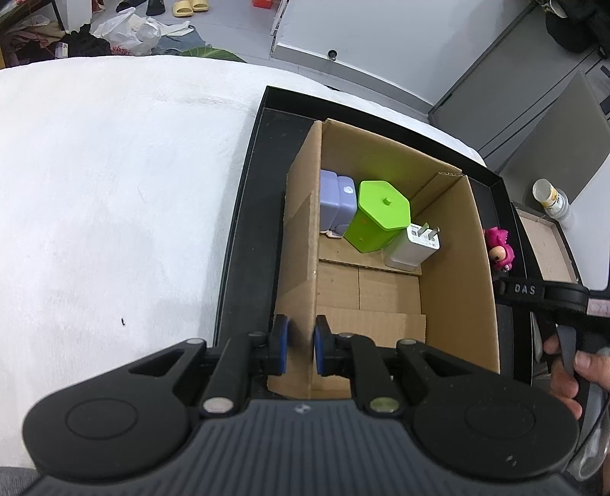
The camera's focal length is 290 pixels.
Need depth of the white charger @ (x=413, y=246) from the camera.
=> 0.249 meters
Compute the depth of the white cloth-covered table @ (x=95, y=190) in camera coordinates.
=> 0.221 meters
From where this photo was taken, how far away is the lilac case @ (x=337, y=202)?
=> 0.235 meters
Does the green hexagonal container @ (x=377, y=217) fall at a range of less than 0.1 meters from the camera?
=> Nope
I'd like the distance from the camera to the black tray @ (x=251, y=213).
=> 0.266 meters
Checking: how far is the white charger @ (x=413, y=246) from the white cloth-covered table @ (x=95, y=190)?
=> 0.314 meters
